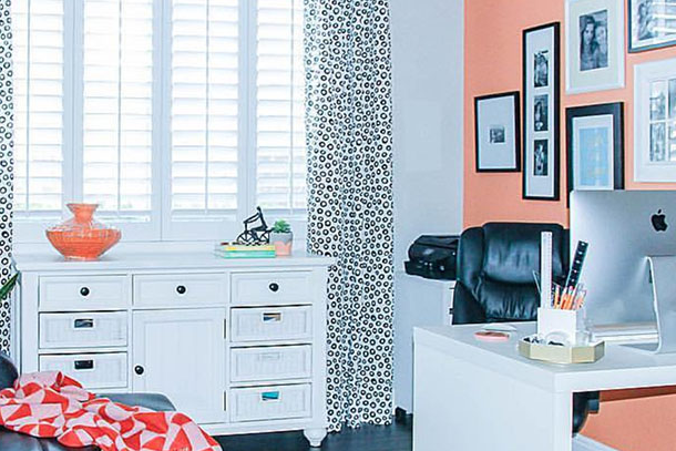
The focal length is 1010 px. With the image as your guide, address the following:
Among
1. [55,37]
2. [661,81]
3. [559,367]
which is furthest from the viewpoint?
[55,37]

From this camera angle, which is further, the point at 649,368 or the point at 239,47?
the point at 239,47

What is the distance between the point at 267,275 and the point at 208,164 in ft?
2.48

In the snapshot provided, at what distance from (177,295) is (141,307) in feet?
0.59

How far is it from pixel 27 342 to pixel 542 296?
2587mm

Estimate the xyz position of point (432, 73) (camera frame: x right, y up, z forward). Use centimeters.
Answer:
(53, 85, 564)

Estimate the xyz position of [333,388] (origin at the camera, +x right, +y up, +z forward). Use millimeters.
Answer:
(-26, -846, 5266)

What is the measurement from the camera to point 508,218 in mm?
5311

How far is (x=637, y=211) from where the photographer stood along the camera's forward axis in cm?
297

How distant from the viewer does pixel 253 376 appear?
15.9 ft

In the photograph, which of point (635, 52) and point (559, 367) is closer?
point (559, 367)

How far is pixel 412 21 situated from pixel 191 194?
1562 mm

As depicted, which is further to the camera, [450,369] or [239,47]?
[239,47]

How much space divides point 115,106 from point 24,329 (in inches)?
49.4

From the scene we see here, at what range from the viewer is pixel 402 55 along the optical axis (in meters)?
5.57

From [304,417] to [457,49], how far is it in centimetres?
224

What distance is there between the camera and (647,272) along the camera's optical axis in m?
2.99

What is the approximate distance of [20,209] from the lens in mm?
4996

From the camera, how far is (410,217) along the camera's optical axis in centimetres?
562

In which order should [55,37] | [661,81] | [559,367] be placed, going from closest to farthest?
[559,367], [661,81], [55,37]

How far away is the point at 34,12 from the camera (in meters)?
4.96

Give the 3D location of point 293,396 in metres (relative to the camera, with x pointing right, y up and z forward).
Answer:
(-0.22, -0.83, 4.90)

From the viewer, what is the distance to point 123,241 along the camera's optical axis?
5.14 meters
